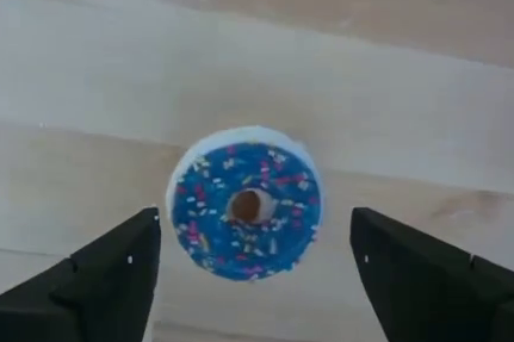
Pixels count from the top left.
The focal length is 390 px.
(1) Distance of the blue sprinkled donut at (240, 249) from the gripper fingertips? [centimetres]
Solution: Approximately 1.0 centimetres.
